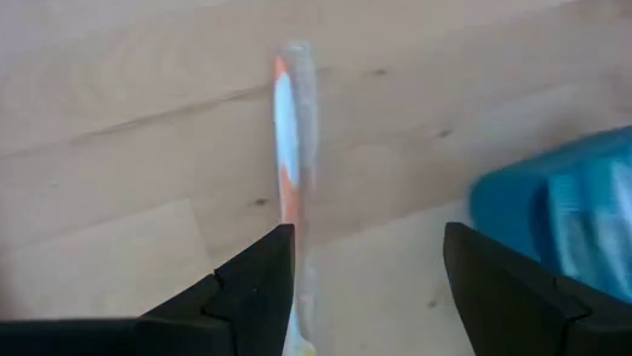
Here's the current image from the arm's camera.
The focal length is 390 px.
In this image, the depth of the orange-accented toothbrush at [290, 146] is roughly 8.5 in.
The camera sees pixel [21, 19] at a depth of 7.8 in.
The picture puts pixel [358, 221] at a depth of 8.7 in.
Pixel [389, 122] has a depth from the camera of 8.7 in.
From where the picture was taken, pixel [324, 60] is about 8.4 in away.
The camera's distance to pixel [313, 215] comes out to 8.6 in.
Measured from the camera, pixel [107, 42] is 8.0 in away.
